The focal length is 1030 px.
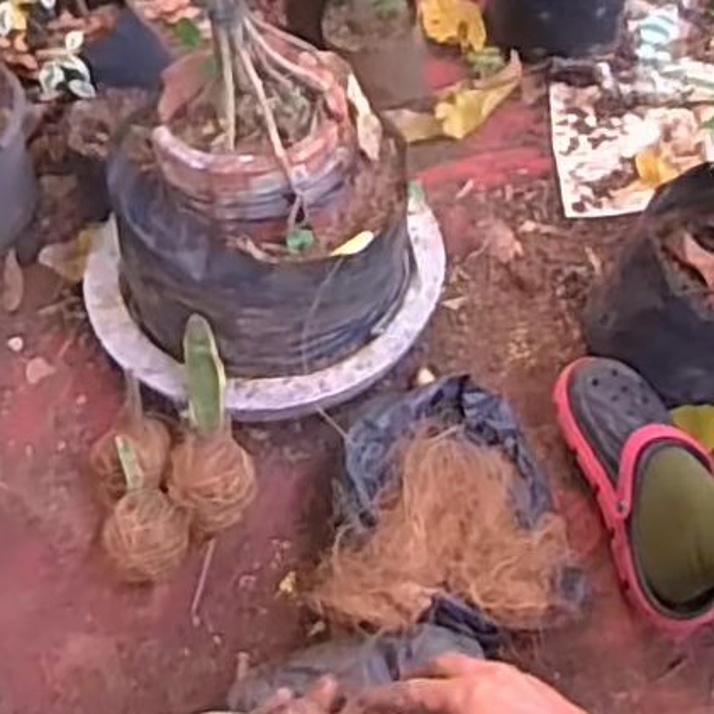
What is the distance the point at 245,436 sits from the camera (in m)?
1.05

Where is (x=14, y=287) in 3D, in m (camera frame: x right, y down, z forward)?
(-0.387, -0.082, 1.190)

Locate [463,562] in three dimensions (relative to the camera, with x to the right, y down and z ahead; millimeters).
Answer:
(92, 172, 895)

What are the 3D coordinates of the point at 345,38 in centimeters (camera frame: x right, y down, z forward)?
(-1.4, -39.5, 124.6)

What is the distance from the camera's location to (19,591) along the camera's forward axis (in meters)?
1.01

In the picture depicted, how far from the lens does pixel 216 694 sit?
961mm

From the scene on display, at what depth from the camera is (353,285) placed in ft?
3.06

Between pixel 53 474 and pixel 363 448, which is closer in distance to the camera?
pixel 363 448

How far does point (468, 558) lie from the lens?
0.90 metres

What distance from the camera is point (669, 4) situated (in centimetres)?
138.9

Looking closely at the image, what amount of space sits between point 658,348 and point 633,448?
116mm

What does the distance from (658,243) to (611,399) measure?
0.545 ft

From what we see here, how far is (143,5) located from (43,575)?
0.85 metres

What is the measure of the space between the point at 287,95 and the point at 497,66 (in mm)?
478

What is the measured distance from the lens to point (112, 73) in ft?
4.22

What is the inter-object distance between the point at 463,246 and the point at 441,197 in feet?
0.27

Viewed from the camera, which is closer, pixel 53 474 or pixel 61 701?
pixel 61 701

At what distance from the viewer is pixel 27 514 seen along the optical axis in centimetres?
104.5

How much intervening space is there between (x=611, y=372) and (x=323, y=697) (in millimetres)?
440

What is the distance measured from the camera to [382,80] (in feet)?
4.16
